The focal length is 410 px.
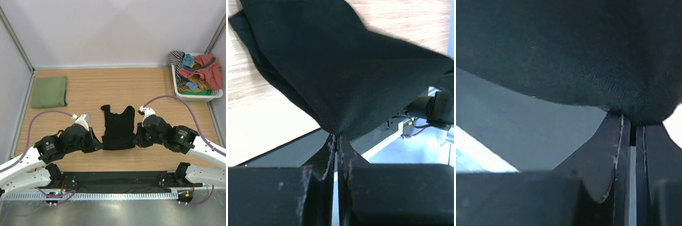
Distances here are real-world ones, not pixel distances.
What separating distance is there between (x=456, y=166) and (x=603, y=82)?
1.173 ft

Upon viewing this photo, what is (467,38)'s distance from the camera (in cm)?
17.5

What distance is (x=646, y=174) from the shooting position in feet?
0.27

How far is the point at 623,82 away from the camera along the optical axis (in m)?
0.14

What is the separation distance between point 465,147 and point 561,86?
12.65 inches

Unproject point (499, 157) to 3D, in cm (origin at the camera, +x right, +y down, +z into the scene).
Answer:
(-6.7, 4.3, 43.2)

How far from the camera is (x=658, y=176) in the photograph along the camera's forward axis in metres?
0.08

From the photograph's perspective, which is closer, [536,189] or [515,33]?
[536,189]

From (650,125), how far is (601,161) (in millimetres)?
30

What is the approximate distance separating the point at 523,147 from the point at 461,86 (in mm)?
90

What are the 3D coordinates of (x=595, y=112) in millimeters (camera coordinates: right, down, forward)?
(23, -1, 357)

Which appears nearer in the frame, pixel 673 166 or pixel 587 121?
pixel 673 166

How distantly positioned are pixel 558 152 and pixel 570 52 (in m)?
0.25

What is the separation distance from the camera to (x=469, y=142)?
1.475 ft

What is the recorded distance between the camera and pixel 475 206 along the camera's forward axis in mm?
35

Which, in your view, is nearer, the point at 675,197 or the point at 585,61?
the point at 675,197

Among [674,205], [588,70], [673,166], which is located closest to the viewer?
[674,205]

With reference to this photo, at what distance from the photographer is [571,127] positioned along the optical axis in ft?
1.23

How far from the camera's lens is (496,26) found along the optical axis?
0.17m

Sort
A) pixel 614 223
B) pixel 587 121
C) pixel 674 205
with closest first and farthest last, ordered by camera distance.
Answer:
1. pixel 674 205
2. pixel 614 223
3. pixel 587 121

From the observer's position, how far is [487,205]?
0.115ft

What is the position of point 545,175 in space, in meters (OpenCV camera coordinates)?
(-0.002, 0.005, 0.036)

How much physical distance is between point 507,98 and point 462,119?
66mm
